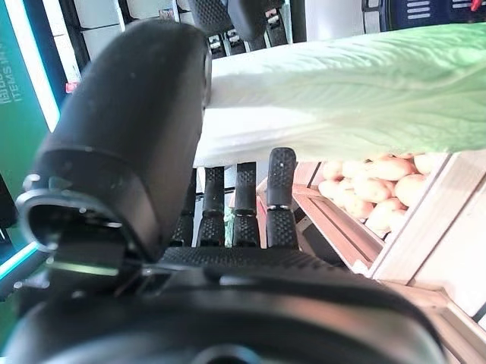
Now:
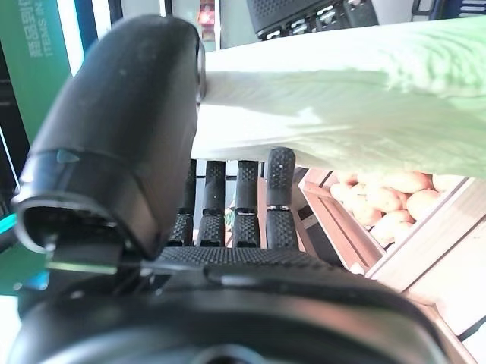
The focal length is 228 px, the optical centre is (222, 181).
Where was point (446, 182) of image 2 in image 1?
[428, 163]
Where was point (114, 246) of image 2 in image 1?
on the gripper
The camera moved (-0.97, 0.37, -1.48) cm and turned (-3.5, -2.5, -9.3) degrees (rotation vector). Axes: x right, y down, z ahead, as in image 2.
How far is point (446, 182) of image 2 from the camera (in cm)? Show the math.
Same point in image 1: (428, 163)
Lens distortion: small
Corrected for the turn = (428, 163) rotated by (3.5, 2.5, 9.3) degrees = (449, 184)
Shift in x = 449 - 446 = 3 px, too small to triangulate
Depth ≈ 41.1 cm
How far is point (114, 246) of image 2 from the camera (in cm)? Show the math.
Same point in image 1: it moves with the camera, so can't triangulate
Depth ≈ 5.4 cm
